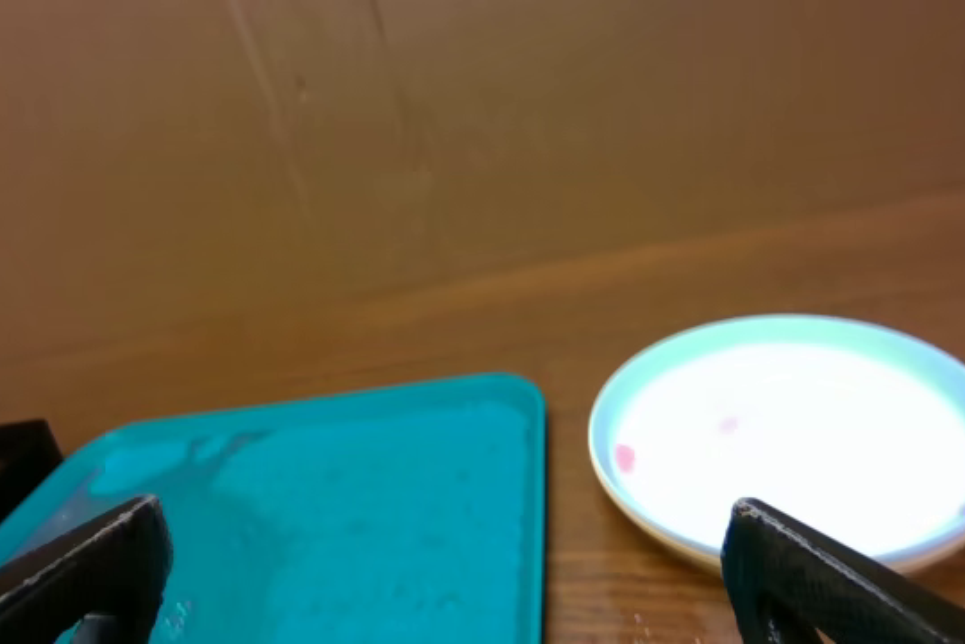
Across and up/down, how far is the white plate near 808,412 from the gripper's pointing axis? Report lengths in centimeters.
To line the gripper up with the white plate near 808,412 in its own frame, it should move 20.1 centimeters to the right and 10.8 centimeters down.
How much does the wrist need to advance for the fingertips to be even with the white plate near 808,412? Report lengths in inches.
About 7.8 inches.
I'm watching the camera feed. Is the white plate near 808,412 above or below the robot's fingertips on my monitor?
The white plate near 808,412 appears above the robot's fingertips in the image.
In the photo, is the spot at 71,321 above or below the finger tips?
In the photo, the spot at 71,321 is above the finger tips.
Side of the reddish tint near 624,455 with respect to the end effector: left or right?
I'm going with right.
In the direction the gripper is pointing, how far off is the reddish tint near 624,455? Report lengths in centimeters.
Approximately 19.9 centimeters.
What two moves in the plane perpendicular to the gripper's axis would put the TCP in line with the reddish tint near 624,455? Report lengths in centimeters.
Shift 10.2 centimeters to the right and 13.7 centimeters down.
